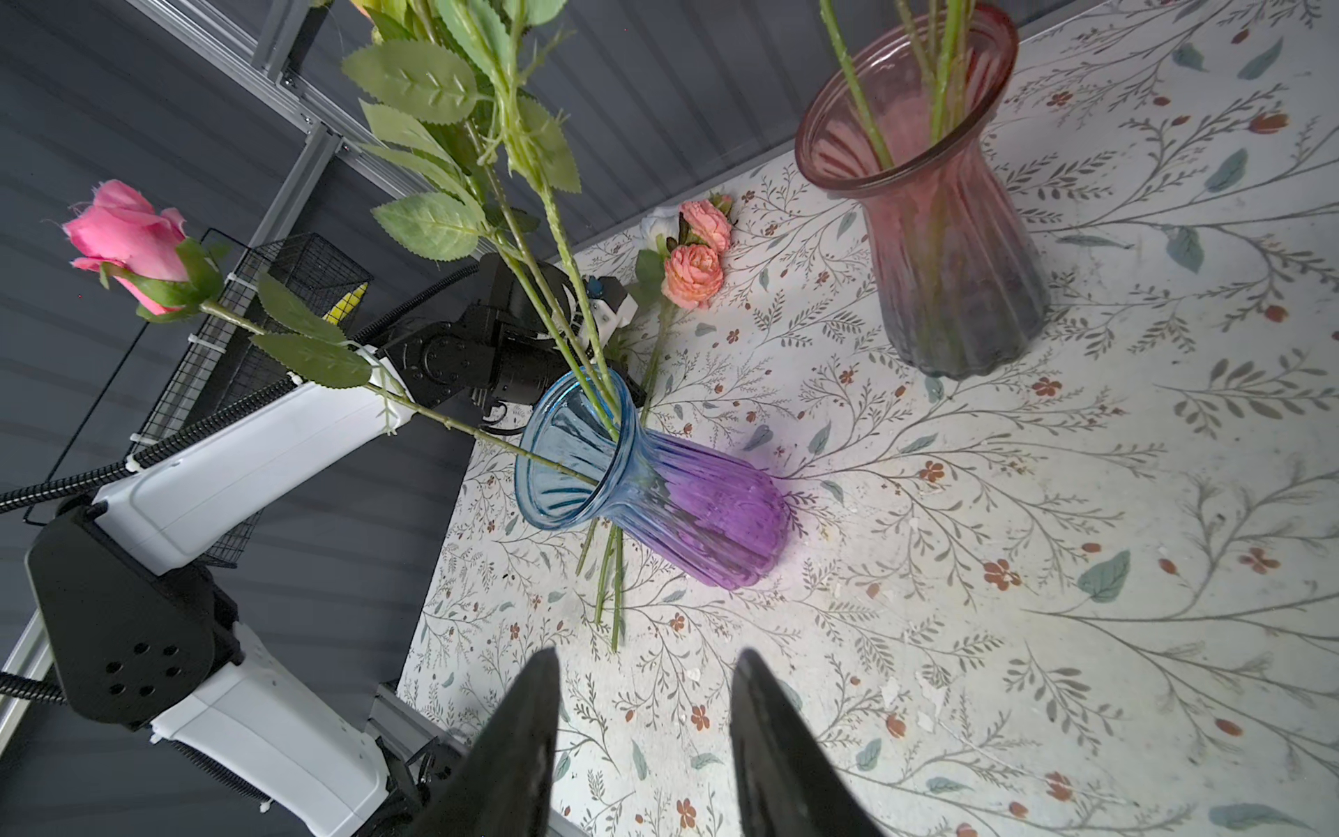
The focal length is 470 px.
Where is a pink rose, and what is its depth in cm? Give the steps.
Position in the image: (118, 234)
Endpoints: (123, 267), (134, 189)
Size in pixels = sqrt((134 - 123)^2 + (267 - 189)^2) = 79 px
Physical size: about 4.2 cm
Depth = focal length * physical size / size in pixels = 470 * 4.2 / 79 = 25.0 cm
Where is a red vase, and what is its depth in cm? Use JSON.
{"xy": [959, 277], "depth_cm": 27.9}
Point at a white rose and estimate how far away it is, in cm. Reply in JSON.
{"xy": [662, 222], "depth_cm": 63.3}
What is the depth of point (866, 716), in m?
0.322
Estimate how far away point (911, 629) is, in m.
0.324
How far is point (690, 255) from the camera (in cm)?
54.5
